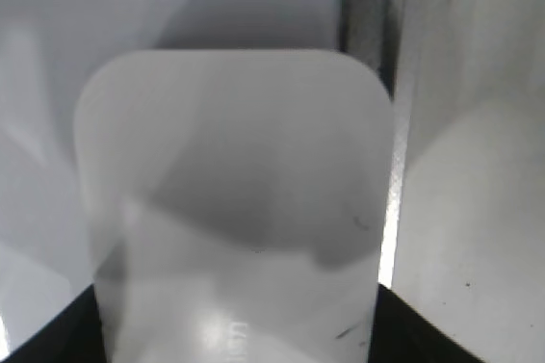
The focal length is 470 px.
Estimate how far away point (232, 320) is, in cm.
10.4
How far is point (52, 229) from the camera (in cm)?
14.1
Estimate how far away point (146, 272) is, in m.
0.101
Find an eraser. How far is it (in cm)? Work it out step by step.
Location: (232, 250)
Opposite edges: (92, 256), (377, 256)
Size in pixels = 377 - 92 = 285 px
Actual size: about 6.0 cm
Distance from the camera = focal length * actual size / size in pixels = 470 * 6.0 / 285 = 9.9 cm
